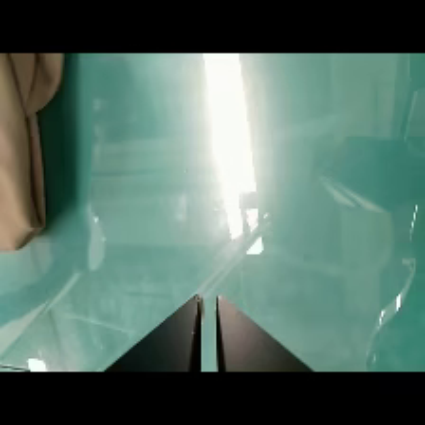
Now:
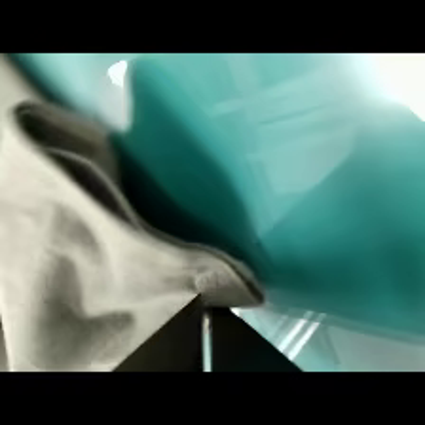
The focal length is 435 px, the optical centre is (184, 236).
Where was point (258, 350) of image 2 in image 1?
on the gripper
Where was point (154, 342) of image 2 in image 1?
on the gripper
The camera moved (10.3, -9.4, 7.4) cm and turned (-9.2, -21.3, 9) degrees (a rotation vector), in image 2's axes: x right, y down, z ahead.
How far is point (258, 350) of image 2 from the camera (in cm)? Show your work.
In image 1: it moves with the camera, so can't triangulate
Estimated depth ~ 13.8 cm
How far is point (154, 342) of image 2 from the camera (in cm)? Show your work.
In image 1: it moves with the camera, so can't triangulate
Estimated depth ~ 14.6 cm
